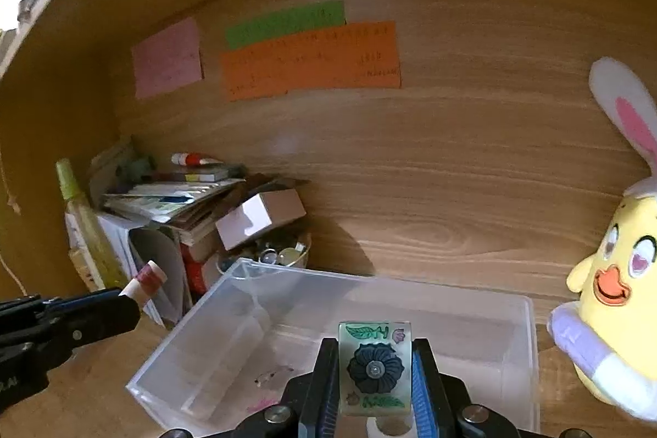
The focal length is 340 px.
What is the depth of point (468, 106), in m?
0.265
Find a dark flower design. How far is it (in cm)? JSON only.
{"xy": [376, 369], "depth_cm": 11.6}
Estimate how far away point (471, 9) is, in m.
0.213
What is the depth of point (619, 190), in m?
0.249
